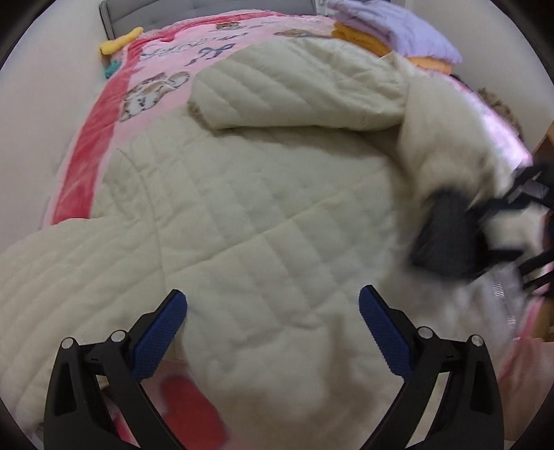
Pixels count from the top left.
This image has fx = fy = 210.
1. How far off is the large cream quilted jacket at [249, 194] from whoever took this picture in mm? Reply in plain English.
The image puts the large cream quilted jacket at [249, 194] at a depth of 146 mm.
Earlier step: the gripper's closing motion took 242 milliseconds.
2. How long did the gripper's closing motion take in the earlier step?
The gripper's closing motion took 242 milliseconds.
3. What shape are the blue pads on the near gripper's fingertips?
They are roughly oval, with rounded ends.
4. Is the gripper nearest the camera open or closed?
It is open.
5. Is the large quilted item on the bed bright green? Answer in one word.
No
6. So how far is the large cream quilted jacket at [249, 194] from the point at [396, 207] in mm? Reply in plain English.
A string stretched from the large cream quilted jacket at [249, 194] to the point at [396, 207] would measure 114 mm.
7. What's the depth of the point at [201, 178] in this frame in mm? Reply in plain English.
From the lens, the point at [201, 178] is about 154 mm away.
